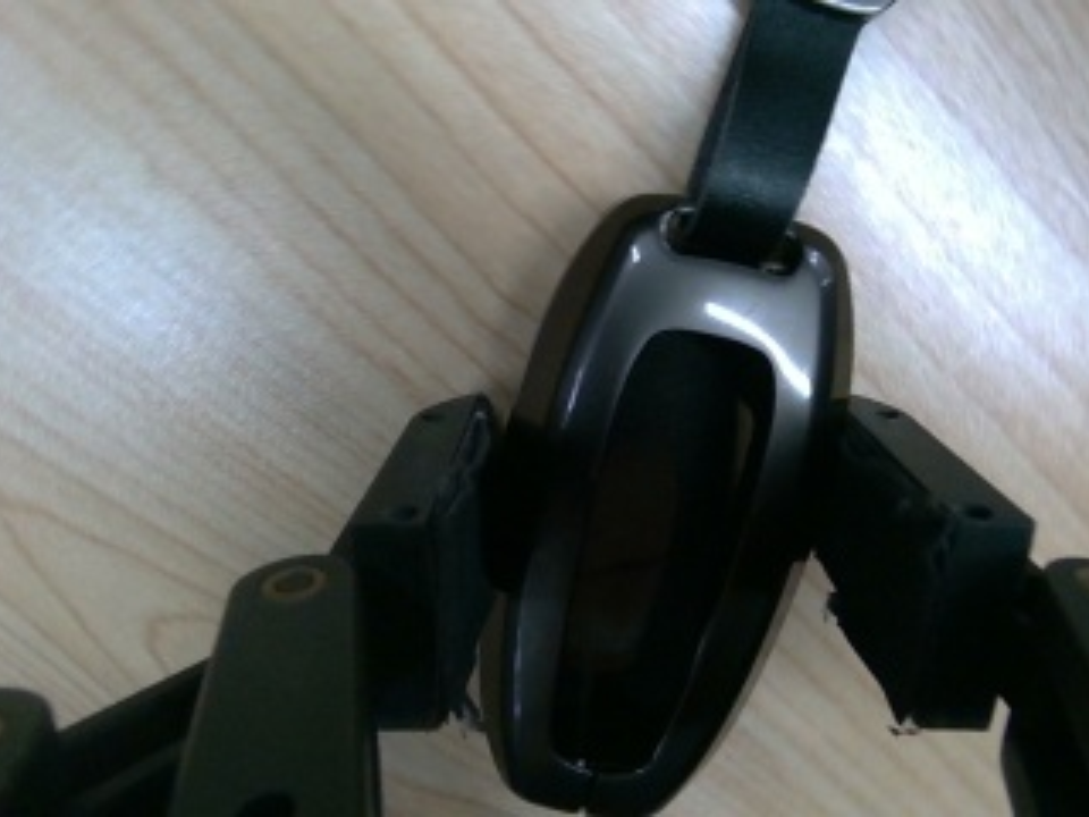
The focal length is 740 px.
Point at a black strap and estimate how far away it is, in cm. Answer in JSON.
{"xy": [770, 117], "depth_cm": 7.4}
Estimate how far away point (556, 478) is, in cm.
7.7
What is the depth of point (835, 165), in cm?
9.5
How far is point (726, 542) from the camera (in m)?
0.08
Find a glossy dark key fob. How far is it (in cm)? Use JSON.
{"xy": [668, 546], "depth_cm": 8.2}
